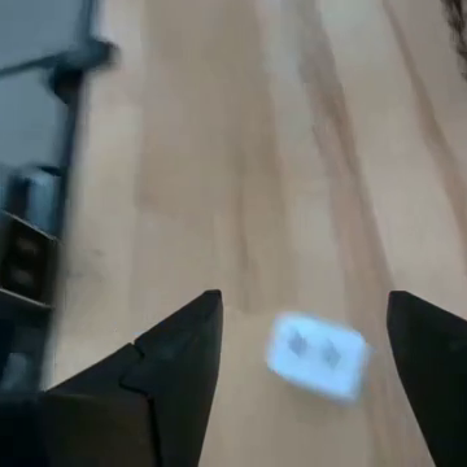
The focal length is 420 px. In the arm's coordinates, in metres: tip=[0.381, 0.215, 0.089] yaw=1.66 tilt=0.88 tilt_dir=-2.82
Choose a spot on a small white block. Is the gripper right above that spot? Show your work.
Small white block: at (318, 349)
Spot straight below the gripper: (326, 347)
Error right in the picture: about -0.003 m
Error up in the picture: about -0.001 m
Picture right, in the arm's axes = (cos(yaw), sin(yaw)) = (cos(1.66), sin(1.66)) = (-0.089, 0.996)
Picture up, in the arm's axes = (-sin(yaw), cos(yaw)) = (-0.996, -0.089)
Move = error right * picture right + error up * picture up = -0.003 * (-0.089, 0.996) + (-0.001) * (-0.996, -0.089) = (0.001, -0.003) m
Target = tip + move = (0.381, 0.215) + (0.001, -0.003) = (0.382, 0.212) m
Distance to move = sqrt(0.001^2 + (-0.003)^2) = 0.003 m
Lined up (within 0.02 m)? 0.003 < 0.02, so yes
